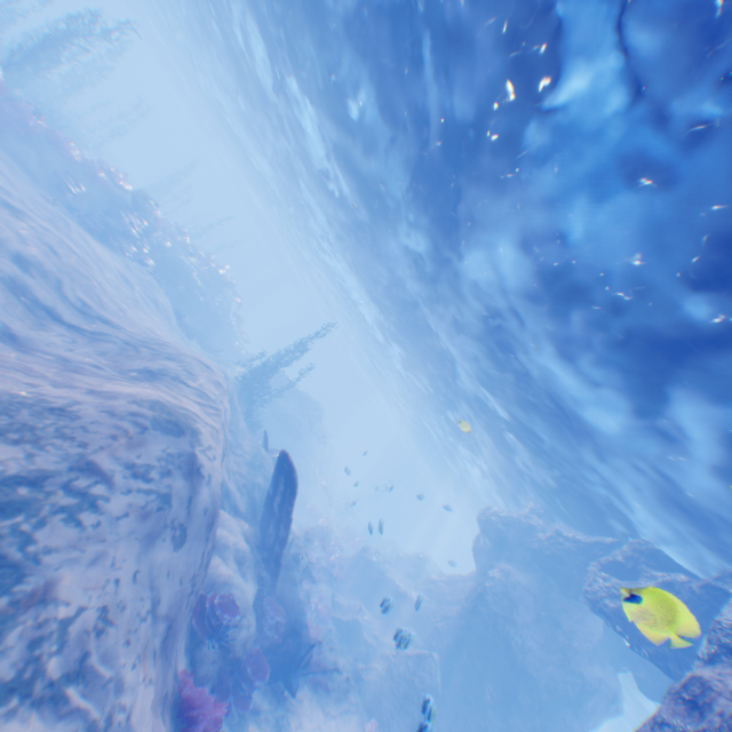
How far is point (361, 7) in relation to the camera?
10.2 meters

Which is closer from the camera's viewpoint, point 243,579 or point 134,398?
point 134,398

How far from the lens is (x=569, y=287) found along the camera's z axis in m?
9.62

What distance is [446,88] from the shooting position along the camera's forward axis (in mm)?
9273

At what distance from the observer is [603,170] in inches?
278

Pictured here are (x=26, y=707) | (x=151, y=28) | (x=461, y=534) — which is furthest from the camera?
(x=461, y=534)

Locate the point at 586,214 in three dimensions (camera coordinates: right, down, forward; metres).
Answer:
(4.77, -3.28, 7.93)

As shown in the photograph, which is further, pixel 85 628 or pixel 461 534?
pixel 461 534

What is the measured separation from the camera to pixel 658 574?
12.3m

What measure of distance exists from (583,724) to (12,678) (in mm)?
24382

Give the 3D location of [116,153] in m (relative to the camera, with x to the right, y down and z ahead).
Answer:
(-35.27, -29.94, 51.66)

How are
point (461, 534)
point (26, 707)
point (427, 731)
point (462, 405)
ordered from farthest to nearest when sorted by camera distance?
point (461, 534) → point (462, 405) → point (427, 731) → point (26, 707)

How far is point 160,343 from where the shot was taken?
12336 millimetres

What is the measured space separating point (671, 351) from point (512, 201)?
5.15m

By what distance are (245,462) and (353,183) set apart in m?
14.0

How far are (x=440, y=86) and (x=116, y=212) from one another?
21.8m

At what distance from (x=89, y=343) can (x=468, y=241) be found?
39.4 feet

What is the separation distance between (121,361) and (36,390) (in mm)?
3873

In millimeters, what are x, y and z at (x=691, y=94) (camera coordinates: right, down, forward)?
(4723, -3943, 5312)

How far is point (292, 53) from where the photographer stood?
1557 centimetres

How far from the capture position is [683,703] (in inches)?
262

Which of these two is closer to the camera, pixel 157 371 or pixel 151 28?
pixel 157 371

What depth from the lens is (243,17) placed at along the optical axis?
706 inches
